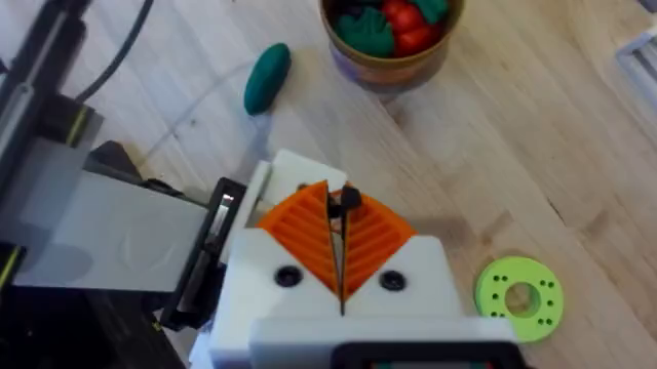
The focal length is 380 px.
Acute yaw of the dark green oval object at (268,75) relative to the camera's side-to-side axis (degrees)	65
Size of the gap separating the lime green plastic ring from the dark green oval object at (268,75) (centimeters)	30
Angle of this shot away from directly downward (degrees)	6
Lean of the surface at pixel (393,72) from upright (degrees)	6
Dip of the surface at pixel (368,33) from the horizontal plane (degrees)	10
